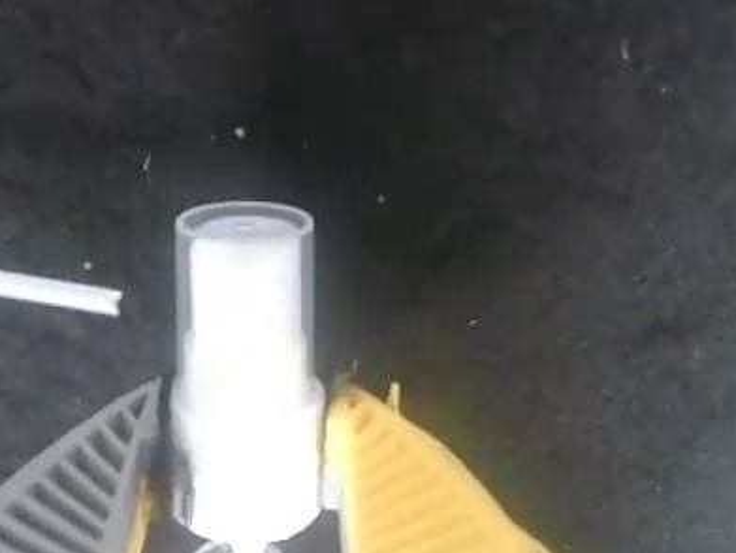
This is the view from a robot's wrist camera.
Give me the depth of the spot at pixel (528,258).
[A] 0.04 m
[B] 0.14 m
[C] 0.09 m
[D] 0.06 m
B
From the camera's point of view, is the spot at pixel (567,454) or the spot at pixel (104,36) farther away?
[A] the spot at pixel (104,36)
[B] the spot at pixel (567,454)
B
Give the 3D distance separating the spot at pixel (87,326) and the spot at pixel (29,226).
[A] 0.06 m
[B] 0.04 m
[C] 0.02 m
C
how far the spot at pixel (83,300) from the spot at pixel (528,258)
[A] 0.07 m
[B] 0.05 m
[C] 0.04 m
A
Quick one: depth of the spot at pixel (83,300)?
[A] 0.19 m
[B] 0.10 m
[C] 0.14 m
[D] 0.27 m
C
